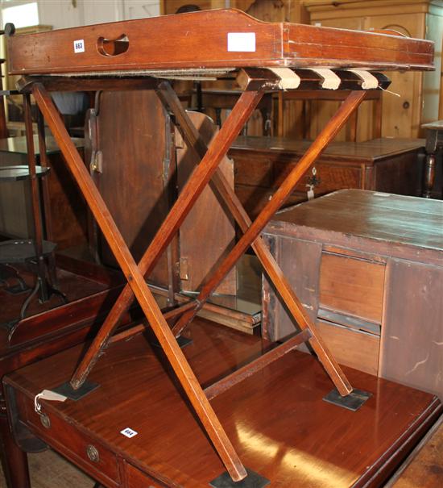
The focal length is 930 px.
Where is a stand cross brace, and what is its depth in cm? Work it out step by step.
Pixel: (155, 251)
Opposite edges: (42, 86), (235, 480)
Size in the image = √((235 - 42)² + (480 - 86)²) = 439 px
Actual size ≈ 80.0 cm
Depth = focal length · actual size / size in the image = 930 · 80.0 / 439 = 169.5 cm
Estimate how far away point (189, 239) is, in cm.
248.7
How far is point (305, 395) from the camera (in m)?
1.946
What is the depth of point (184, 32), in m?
1.475
